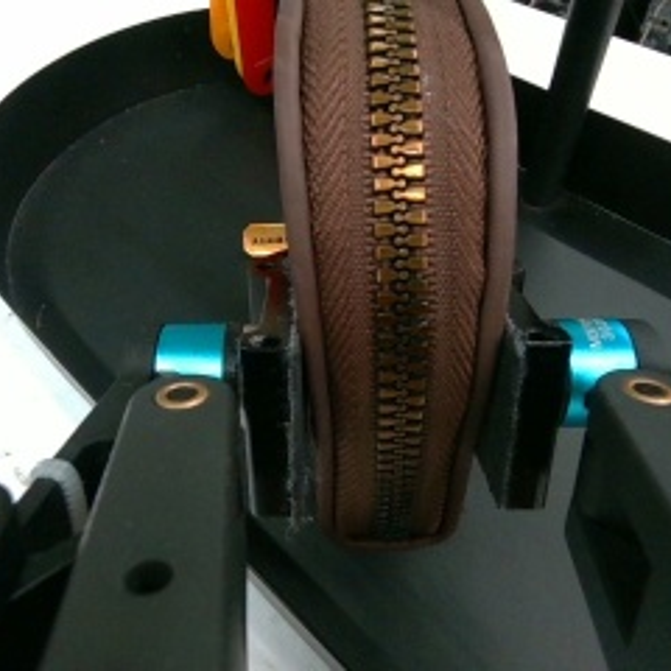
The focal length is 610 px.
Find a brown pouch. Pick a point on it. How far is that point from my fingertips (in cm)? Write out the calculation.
Where the fingertips would meet: at (379, 381), depth ≈ 11.2 cm
Brown pouch: at (395, 132), depth ≈ 7.4 cm
Ahead = object depth - fingertip depth = 7.4 - 11.2 = -3.8 cm
Right of the fingertips ≈ -0.1 cm
Down from the fingertips ≈ -3.3 cm
Distance = sqrt(ahead^2 + right^2 + down^2) = sqrt((-3.8)^2 + (-0.1)^2 + (-3.3)^2) = 5.0 cm
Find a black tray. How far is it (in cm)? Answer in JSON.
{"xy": [116, 183], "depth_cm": 20.9}
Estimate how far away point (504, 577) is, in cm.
12.5
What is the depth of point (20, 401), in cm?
15.8
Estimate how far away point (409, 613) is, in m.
0.122
